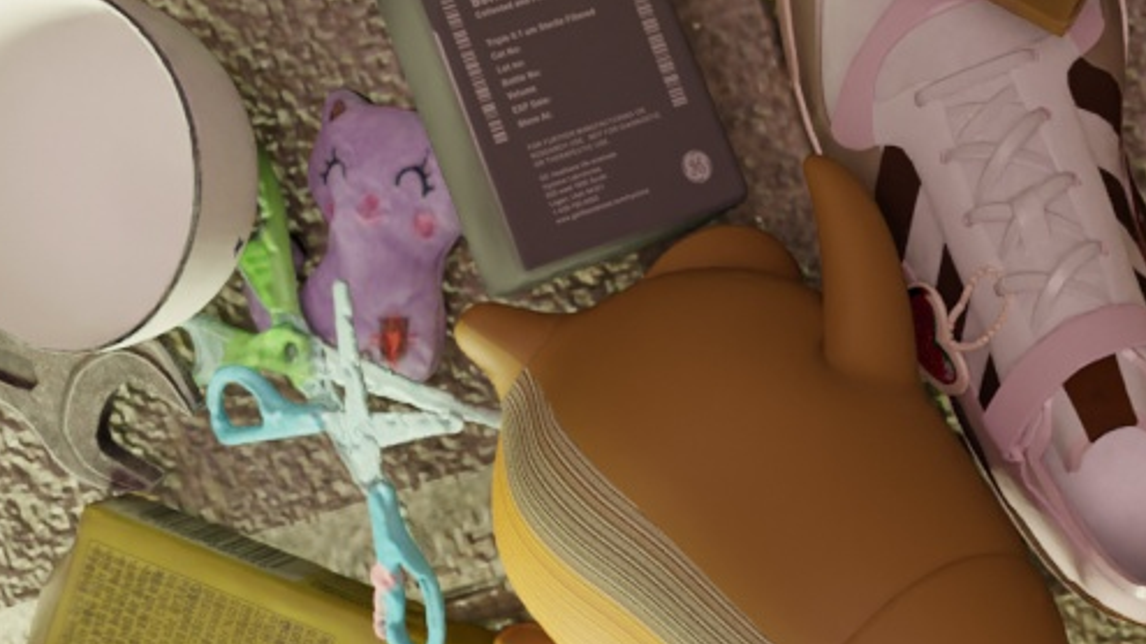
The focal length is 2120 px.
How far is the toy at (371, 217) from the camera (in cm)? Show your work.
Opposite edges: (395, 105), (380, 363)
Real size ≈ 8.7 cm
Size in pixels = √((395 − 380)² + (363 − 105)²) = 258 px
Depth = focal length × real size ÷ size in pixels = 2120 × 8.7 ÷ 258 = 71.5 cm
